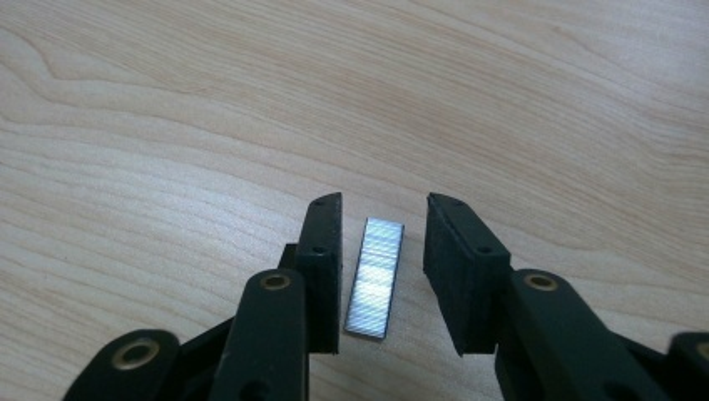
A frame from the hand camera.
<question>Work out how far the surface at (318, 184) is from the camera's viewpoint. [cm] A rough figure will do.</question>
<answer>13 centimetres from the camera.</answer>
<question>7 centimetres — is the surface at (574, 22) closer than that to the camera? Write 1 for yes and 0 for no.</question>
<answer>0</answer>
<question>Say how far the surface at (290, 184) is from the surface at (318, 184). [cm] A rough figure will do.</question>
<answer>It comes to 1 centimetre.</answer>
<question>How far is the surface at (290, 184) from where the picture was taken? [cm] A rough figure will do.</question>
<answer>The depth is 13 centimetres.</answer>
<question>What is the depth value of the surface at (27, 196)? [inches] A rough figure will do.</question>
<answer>Its depth is about 5 inches.</answer>
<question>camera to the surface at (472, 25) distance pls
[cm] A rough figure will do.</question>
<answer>16 centimetres, roughly.</answer>
